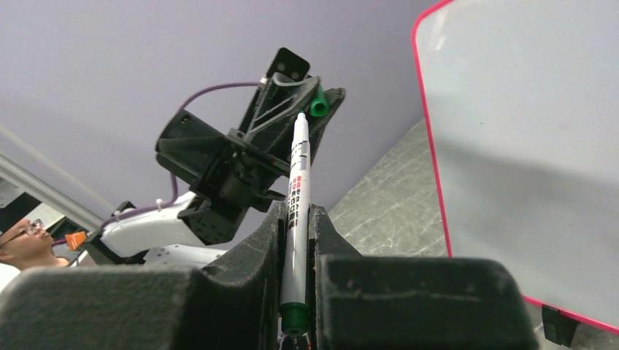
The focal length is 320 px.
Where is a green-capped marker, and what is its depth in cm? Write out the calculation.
Pixel: (319, 106)
Opposite edges: (318, 87), (318, 116)
Apparent size = 116 - 87 = 29 px
Actual size ≈ 2.0 cm
Distance from the camera = focal length · actual size / apparent size = 320 · 2.0 / 29 = 22.1 cm
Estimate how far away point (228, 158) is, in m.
0.344
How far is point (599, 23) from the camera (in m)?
0.204
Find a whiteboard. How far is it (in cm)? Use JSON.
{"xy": [517, 57], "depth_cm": 25.5}
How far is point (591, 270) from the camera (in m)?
0.246
